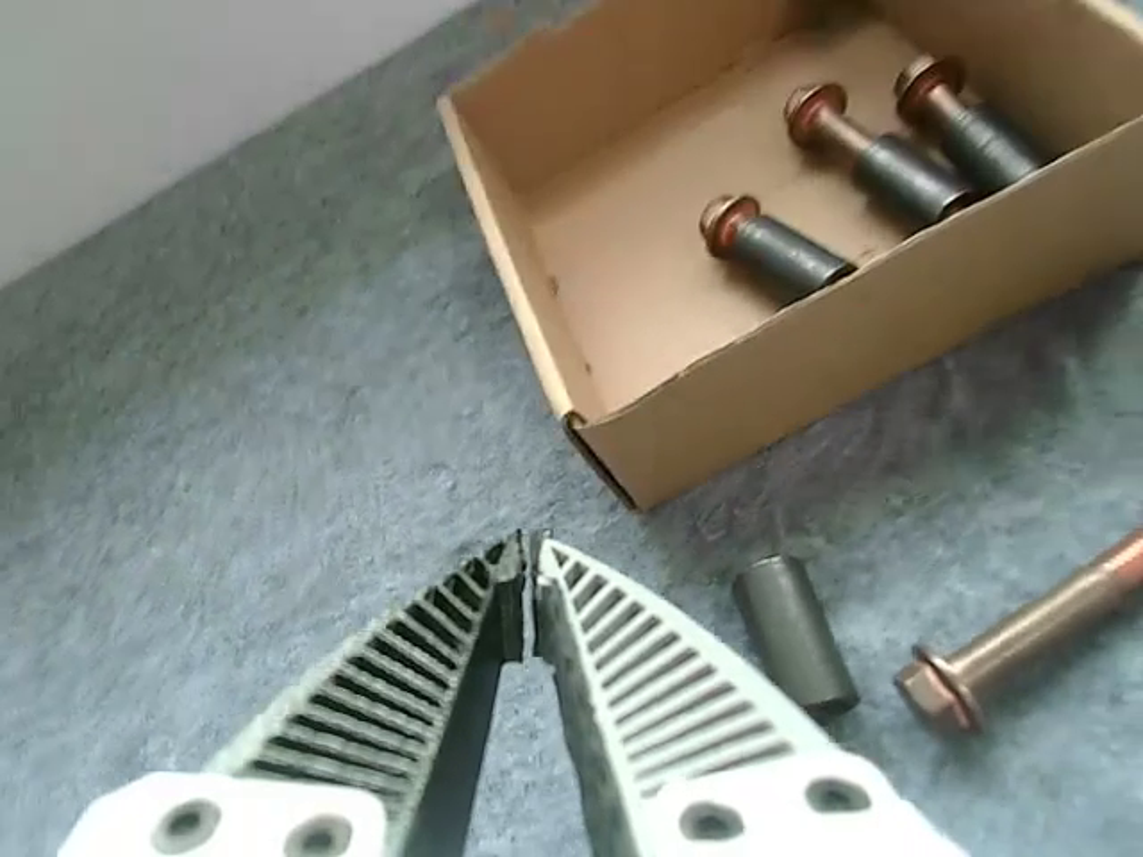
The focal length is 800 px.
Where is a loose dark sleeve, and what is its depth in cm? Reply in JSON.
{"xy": [797, 636], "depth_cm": 17.8}
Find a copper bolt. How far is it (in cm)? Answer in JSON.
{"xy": [1026, 636], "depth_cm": 16.5}
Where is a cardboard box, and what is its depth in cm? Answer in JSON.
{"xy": [786, 384], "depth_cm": 19.9}
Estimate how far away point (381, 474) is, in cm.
27.9
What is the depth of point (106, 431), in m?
0.368
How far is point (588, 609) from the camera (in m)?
0.110
